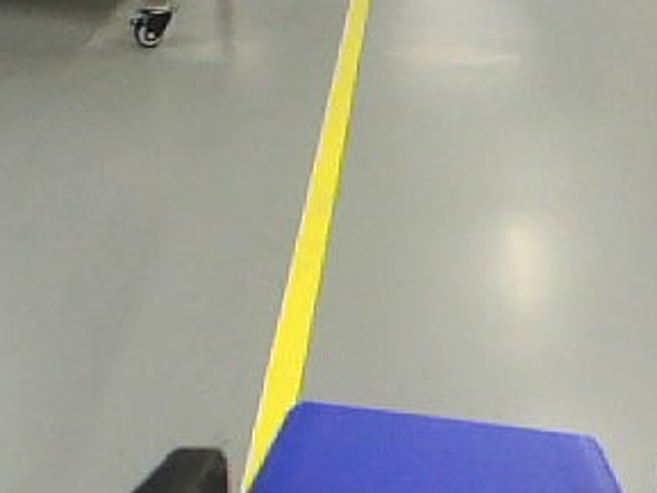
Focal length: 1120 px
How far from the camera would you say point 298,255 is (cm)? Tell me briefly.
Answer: It's roughly 208cm from the lens.
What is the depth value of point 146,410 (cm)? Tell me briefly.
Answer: Approximately 171cm.
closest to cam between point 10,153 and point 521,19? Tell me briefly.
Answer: Point 10,153 is nearer the lens.
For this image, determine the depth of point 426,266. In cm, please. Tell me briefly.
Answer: 205cm or so.
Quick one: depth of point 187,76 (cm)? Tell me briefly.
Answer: The depth is 276cm.
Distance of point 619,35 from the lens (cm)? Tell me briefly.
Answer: The camera is 310cm from point 619,35.
